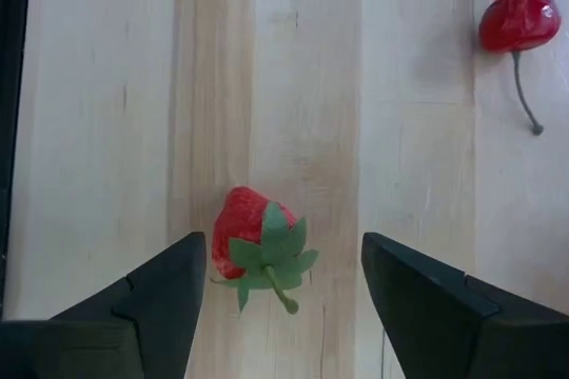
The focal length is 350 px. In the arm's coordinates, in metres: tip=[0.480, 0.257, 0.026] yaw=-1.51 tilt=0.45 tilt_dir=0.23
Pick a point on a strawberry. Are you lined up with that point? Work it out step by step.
Strawberry: at (260, 261)
Where the gripper would land: (295, 248)
Gap right in the picture ≈ -0.010 m
Gap up in the picture ≈ -0.003 m
Picture right, in the arm's axes = (cos(yaw), sin(yaw)) = (cos(-1.51), sin(-1.51)) = (0.061, -0.998)
Picture up, in the arm's axes = (-sin(yaw), cos(yaw)) = (0.998, 0.061)
Move = gap right × picture right + gap up × picture up = -0.010 × (0.061, -0.998) + (-0.003) × (0.998, 0.061) = (-0.004, 0.010) m
New position = tip + move = (0.480, 0.257) + (-0.004, 0.010) = (0.476, 0.267) m
Distance to move = √((-0.004)² + 0.010²) = 0.011 m
Lined up (within 0.02 m)? 0.011 < 0.02, so yes
